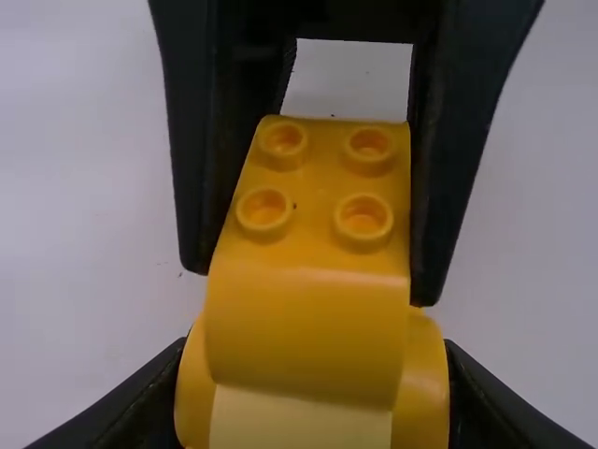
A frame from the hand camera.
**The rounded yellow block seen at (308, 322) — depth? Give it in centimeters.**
5.9 centimetres

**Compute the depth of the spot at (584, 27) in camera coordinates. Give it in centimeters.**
19.1 centimetres

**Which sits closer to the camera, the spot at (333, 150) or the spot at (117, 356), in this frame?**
the spot at (333, 150)

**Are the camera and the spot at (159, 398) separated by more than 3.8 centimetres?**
yes

